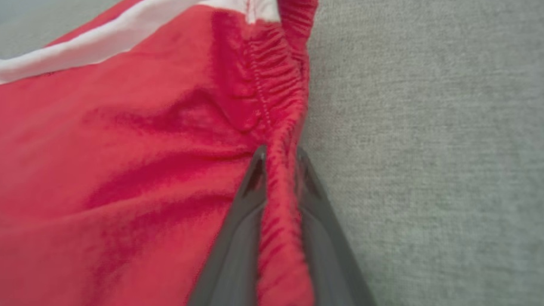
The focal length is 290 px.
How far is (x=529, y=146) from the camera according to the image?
0.083 m

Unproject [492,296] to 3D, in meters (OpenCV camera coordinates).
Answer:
(0.052, 0.034, 0.070)

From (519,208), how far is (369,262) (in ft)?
0.136

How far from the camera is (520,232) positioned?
0.074 metres

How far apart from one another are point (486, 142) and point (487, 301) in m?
0.043

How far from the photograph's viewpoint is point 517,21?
0.105m

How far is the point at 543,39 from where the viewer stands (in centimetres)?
9.8

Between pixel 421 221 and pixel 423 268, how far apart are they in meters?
0.012

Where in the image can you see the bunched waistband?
(279, 203)

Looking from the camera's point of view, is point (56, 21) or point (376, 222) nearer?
point (376, 222)

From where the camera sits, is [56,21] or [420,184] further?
[56,21]

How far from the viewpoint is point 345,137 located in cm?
10.2

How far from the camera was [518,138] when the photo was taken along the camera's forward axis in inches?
3.34

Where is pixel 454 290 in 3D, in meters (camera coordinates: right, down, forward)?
(0.044, 0.033, 0.073)

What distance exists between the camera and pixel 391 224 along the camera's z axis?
8.4 cm

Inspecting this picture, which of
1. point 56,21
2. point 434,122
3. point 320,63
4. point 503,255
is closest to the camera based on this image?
point 503,255

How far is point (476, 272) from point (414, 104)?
53 mm

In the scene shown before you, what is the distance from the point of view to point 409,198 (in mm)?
86
